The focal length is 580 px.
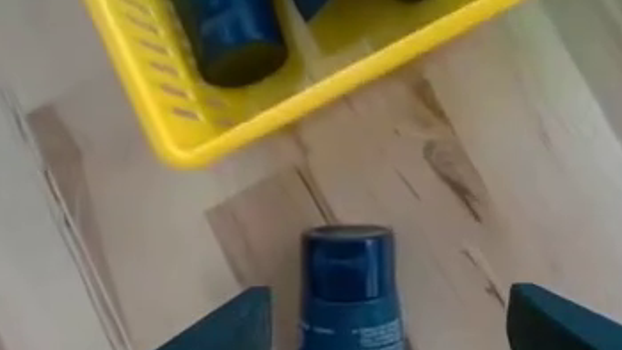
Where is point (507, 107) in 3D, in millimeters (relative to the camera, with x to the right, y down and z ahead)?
(64, -22, 185)

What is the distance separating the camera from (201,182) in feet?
0.659

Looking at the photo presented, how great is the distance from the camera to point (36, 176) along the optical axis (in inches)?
8.53

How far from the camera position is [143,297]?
0.666ft

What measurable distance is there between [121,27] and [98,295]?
4.02 inches

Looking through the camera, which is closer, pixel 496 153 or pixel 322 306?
pixel 322 306

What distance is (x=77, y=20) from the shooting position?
0.216 metres

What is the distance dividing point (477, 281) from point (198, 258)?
0.094 m

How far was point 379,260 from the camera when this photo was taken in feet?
0.538

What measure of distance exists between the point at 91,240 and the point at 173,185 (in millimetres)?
38

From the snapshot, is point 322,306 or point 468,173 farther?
point 468,173

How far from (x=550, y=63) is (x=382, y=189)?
0.222 ft

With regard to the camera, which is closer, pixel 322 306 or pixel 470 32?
pixel 322 306

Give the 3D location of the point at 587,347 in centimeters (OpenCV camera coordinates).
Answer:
(3.7, 2.3, 7.4)

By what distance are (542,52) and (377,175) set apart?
6.7 cm

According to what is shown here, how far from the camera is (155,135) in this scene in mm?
146

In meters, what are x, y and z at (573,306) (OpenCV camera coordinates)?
(0.043, 0.021, 0.090)

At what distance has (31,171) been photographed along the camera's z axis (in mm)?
217

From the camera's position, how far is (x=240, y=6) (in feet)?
0.580

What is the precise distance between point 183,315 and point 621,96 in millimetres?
162

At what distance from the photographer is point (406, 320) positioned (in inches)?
7.27
